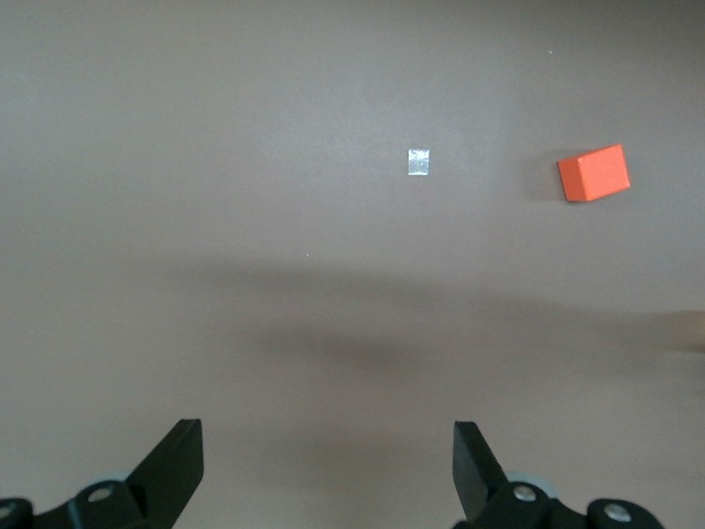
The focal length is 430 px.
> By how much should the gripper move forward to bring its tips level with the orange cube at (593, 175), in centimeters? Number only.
31
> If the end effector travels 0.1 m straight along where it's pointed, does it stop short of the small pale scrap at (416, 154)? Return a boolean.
True
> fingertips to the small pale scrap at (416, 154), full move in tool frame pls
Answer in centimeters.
right: 8, up: 17, forward: 35
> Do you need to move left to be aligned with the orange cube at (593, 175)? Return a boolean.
False
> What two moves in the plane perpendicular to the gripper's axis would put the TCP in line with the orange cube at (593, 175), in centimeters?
right: 27, up: 14
